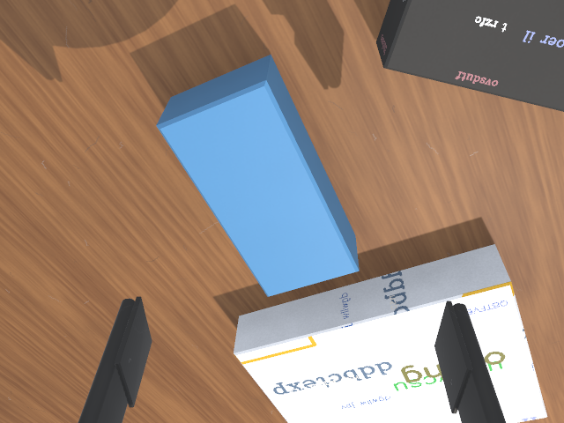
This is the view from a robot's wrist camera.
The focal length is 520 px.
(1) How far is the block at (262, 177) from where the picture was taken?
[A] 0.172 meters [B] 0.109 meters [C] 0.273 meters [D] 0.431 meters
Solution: A
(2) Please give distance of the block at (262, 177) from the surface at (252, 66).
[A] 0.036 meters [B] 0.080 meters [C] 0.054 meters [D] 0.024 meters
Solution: A
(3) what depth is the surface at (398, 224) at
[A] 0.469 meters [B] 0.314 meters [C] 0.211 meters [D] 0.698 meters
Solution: C
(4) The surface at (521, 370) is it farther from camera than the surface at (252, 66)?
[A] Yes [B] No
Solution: A
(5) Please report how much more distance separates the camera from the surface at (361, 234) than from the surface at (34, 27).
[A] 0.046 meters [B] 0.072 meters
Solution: A
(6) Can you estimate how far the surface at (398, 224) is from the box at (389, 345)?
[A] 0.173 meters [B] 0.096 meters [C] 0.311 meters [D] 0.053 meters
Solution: D
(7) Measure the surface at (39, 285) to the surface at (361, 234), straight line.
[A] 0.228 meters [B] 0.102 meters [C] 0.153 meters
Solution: C
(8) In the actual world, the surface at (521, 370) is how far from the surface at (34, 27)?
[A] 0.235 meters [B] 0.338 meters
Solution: A
